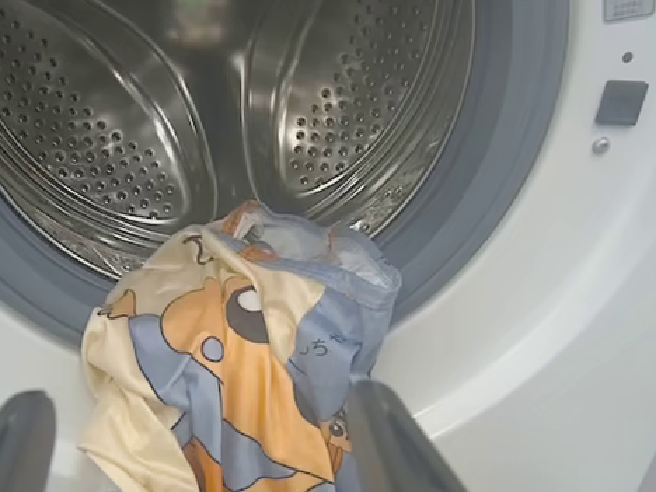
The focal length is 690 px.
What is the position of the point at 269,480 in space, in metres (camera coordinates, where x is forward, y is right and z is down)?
(0.380, -0.032, 0.133)

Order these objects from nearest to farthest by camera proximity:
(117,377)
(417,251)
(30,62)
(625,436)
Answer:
(117,377) → (417,251) → (625,436) → (30,62)

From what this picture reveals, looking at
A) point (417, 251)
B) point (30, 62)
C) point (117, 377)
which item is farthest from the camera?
point (30, 62)

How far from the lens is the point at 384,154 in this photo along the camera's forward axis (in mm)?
771

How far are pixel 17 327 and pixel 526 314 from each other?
0.984 feet

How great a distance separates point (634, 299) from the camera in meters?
0.420

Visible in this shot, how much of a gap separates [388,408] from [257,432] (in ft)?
0.966

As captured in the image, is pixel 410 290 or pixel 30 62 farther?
pixel 30 62

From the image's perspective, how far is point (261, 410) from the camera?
1.229 feet

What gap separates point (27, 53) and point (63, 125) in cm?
7.6

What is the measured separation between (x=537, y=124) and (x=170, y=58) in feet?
1.347

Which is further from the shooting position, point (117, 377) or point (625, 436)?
point (625, 436)

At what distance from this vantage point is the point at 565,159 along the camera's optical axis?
0.397 metres

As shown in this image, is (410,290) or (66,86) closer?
(410,290)

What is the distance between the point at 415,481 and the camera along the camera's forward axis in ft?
0.271

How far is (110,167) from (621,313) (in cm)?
51.2

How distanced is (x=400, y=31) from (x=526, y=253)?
389mm

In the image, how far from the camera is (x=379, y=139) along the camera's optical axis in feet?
2.530

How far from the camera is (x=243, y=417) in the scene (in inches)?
14.68

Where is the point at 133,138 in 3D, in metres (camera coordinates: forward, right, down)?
(0.712, -0.202, -0.112)

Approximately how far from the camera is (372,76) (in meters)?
0.748

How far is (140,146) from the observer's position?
2.356ft

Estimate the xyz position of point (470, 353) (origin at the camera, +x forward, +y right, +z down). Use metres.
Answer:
(0.436, 0.086, 0.067)
